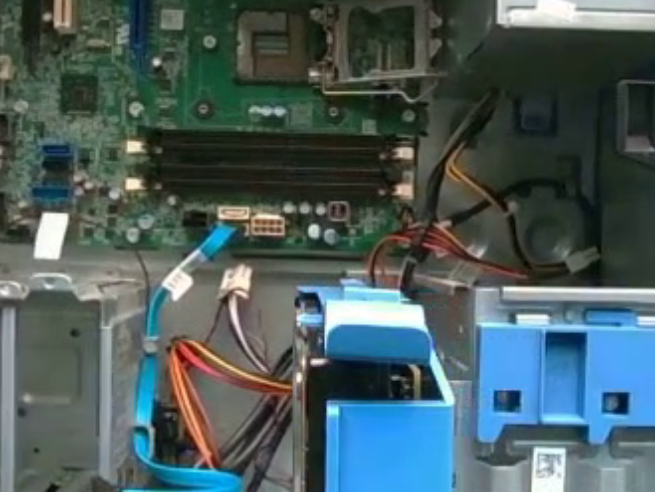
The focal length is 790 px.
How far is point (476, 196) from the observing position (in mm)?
466

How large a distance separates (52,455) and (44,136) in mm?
187

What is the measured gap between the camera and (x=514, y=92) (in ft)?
1.478

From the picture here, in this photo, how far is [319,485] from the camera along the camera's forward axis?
0.122 metres

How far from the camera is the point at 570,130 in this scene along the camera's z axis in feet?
1.542

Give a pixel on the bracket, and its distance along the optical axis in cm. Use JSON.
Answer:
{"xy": [379, 455], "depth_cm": 11.7}

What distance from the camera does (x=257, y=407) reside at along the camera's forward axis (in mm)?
408

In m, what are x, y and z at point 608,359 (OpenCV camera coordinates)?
(0.109, 0.044, 0.306)

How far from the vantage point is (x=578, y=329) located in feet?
1.002

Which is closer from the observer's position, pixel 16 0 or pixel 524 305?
pixel 524 305

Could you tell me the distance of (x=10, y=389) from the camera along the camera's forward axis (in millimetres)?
313

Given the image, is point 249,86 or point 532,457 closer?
point 532,457

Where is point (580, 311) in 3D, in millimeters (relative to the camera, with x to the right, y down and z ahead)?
(100, 26, 315)

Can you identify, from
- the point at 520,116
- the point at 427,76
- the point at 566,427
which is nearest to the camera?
the point at 566,427

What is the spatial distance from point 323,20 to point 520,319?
8.80 inches

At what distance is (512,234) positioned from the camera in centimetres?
42.4

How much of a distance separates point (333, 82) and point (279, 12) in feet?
0.166

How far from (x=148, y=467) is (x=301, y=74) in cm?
23.0
